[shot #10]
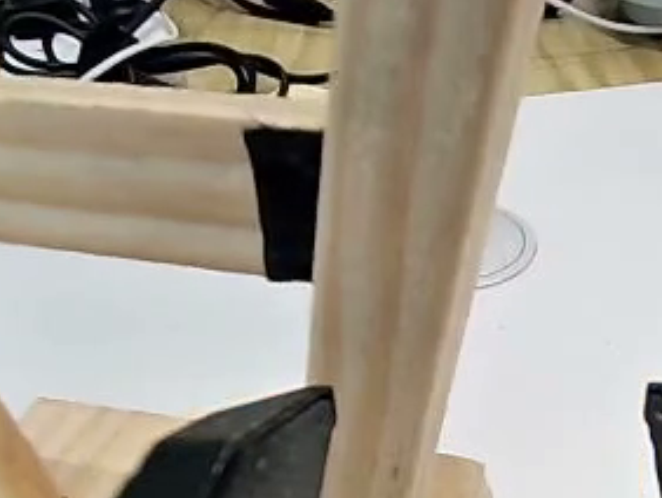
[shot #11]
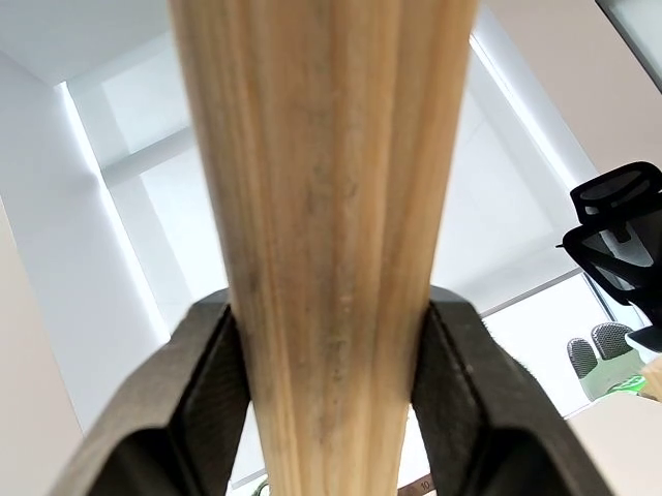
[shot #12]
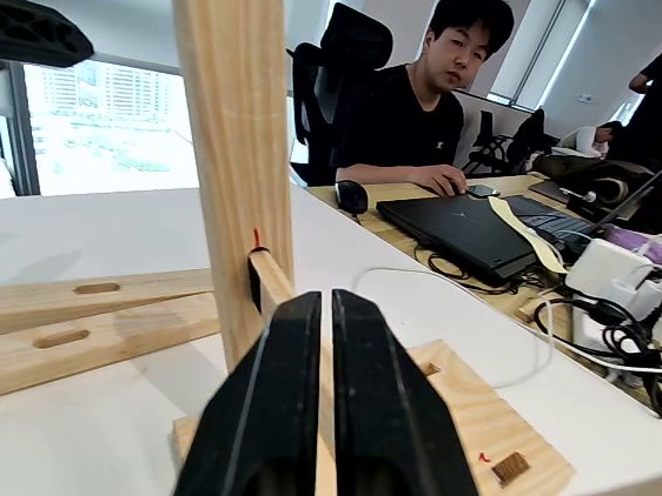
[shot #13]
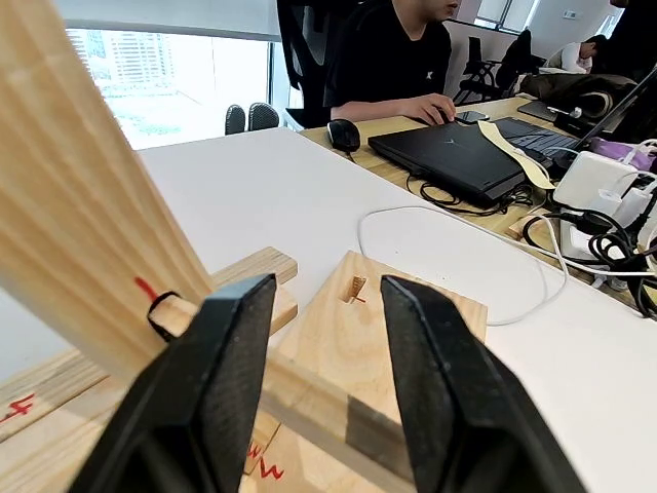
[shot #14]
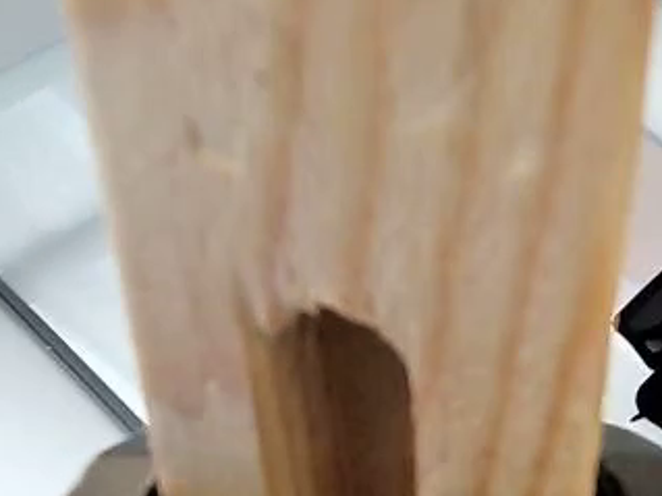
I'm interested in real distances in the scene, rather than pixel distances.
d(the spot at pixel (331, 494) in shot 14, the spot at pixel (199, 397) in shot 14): 17 mm
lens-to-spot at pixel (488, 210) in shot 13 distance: 420 mm
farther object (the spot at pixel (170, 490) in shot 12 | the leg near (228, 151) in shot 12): The spot at pixel (170, 490) in shot 12
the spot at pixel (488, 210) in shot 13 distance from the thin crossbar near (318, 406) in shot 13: 409 mm
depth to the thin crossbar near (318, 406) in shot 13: 93 mm
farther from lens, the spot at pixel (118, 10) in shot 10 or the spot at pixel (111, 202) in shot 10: The spot at pixel (118, 10) in shot 10
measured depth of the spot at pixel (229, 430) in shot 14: 58 mm
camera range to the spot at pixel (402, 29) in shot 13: 873 mm
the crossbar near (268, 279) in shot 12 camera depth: 136 mm
